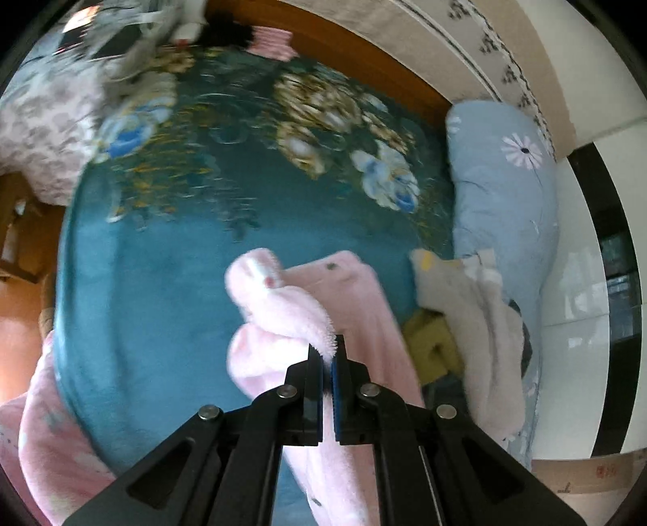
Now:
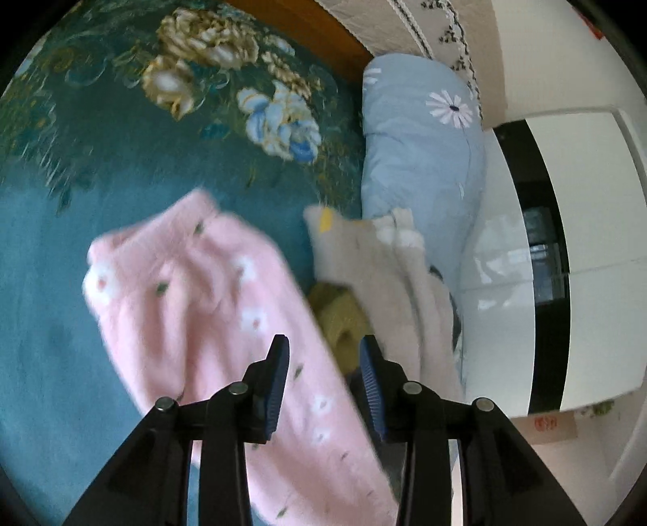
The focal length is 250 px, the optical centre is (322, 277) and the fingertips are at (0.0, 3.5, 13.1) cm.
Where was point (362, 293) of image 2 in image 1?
[451, 319]
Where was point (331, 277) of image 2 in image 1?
[429, 306]
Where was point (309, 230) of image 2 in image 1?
[414, 269]
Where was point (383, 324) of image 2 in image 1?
[465, 345]
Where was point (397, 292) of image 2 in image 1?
[477, 319]
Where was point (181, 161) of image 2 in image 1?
[321, 212]
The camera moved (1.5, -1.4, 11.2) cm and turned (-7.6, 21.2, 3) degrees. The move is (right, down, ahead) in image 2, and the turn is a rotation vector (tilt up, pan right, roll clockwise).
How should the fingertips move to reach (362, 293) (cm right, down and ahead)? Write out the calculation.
Same point in image 1: (451, 319)
Lens distortion: too large to triangulate
Depth by eye ≈ 32.5 cm
Right of the camera = (x - centre x) * depth / focal length = (362 - 322) * 32.5 / 250 = 5.2 cm
Down from the camera = (y - centre y) * depth / focal length = (293 - 277) * 32.5 / 250 = 2.1 cm
Offset = (right, down, depth) - fingertips = (5.2, 2.1, 32.5) - (0.0, 3.5, 13.1) = (5.2, -1.4, 19.4) cm
Between the fingers? no
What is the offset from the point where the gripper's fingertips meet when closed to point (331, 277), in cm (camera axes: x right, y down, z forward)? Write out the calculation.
Same point in image 1: (429, 306)
Lens distortion: small
Corrected for the turn = (429, 306) rotated by (7.6, -21.2, -3) degrees = (331, 269)
Disparity in y = 269 - 277 = -8 px, too small to triangulate
Depth by eye ≈ 33.1 cm
Right of the camera = (x - centre x) * depth / focal length = (331 - 322) * 33.1 / 250 = 1.2 cm
Down from the camera = (y - centre y) * depth / focal length = (277 - 277) * 33.1 / 250 = 0.0 cm
Offset = (right, down, depth) - fingertips = (1.2, 0.0, 33.1) - (0.0, 3.5, 13.1) = (1.2, -3.5, 20.0) cm
Between the fingers? no
